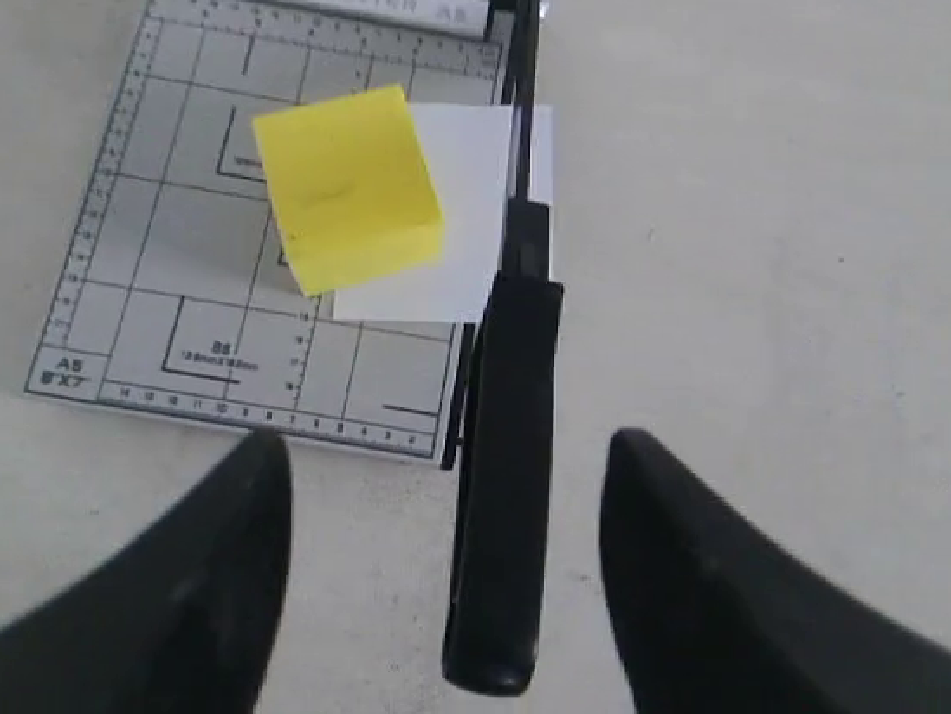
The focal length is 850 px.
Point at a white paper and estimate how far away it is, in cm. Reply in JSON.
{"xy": [465, 137], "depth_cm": 39.6}
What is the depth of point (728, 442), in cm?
39.8
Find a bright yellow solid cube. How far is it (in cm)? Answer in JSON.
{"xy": [354, 194], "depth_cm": 32.2}
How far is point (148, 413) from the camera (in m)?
0.354
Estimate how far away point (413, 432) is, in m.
0.357
